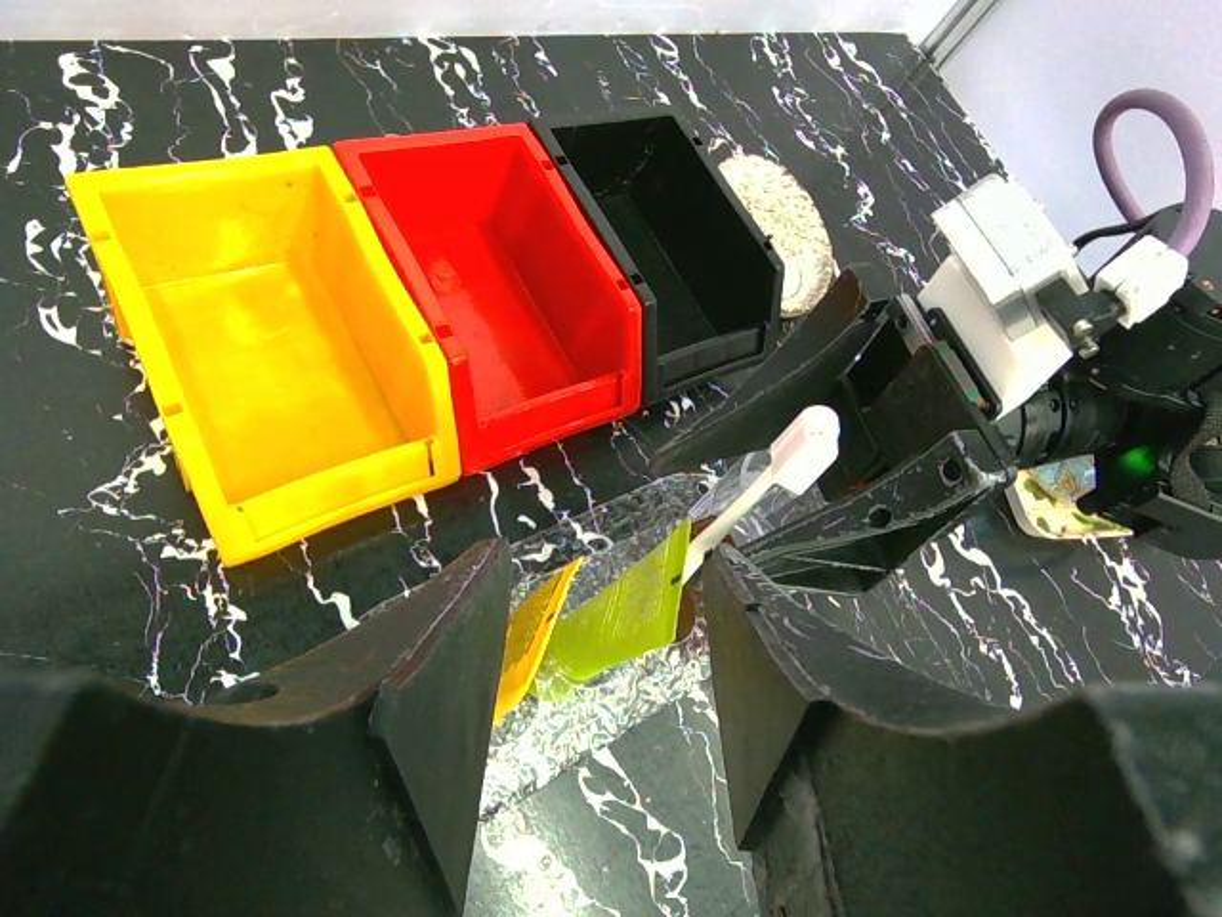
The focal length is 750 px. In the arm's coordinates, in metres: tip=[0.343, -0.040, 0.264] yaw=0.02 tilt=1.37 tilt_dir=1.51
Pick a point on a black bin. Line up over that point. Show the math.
Black bin: at (669, 218)
Where the gripper would land: (418, 737)
Gap right in the image ≈ 0.127 m
Gap up in the image ≈ 0.358 m
Image right, in the arm's axes = (cos(yaw), sin(yaw)) = (cos(0.02), sin(0.02)) = (1.000, 0.020)
Image up, in the arm's axes = (-sin(yaw), cos(yaw)) = (-0.020, 1.000)
Move = gap right * image right + gap up * image up = 0.127 * (1.000, 0.020) + 0.358 * (-0.020, 1.000) = (0.120, 0.361) m
Target = tip + move = (0.343, -0.040) + (0.120, 0.361) = (0.463, 0.321) m
Distance to move = sqrt(0.120^2 + 0.361^2) = 0.380 m
Lined up before the move (within 0.02 m)? 0.380 >= 0.02, so no
